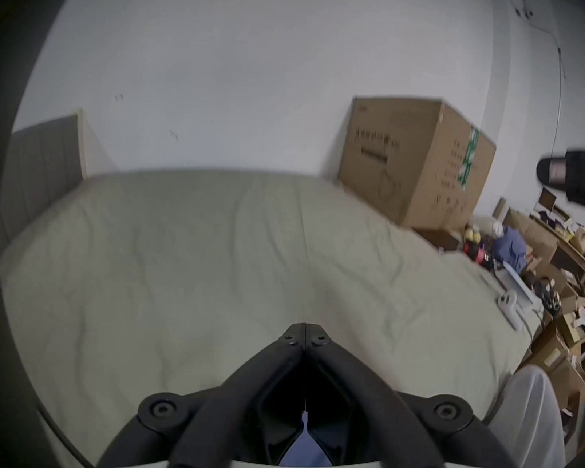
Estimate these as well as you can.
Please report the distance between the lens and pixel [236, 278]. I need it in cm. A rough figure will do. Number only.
37
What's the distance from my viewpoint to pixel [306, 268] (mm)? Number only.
423
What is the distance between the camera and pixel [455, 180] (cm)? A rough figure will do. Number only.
65
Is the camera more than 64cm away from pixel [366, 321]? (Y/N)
N.
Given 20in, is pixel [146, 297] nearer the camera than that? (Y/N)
Y.
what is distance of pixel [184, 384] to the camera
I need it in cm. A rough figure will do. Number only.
19
